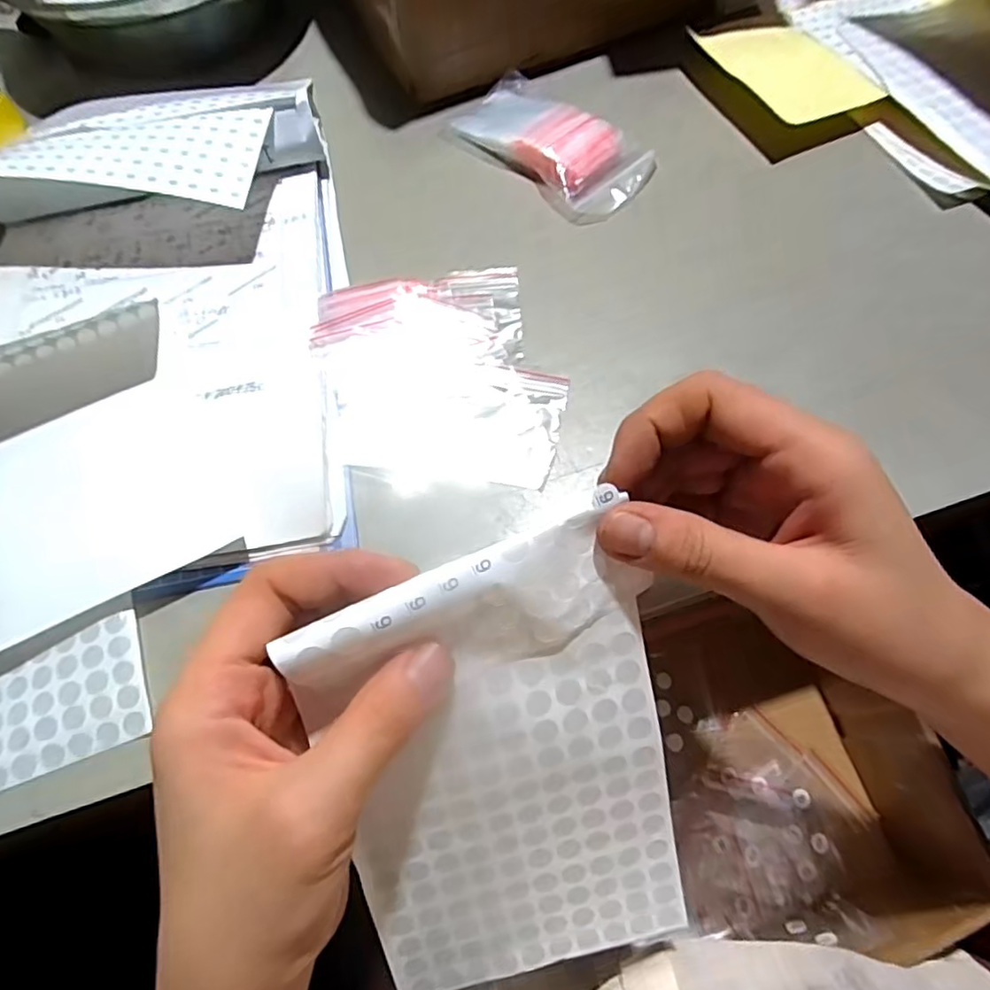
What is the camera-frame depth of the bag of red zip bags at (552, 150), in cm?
41.3
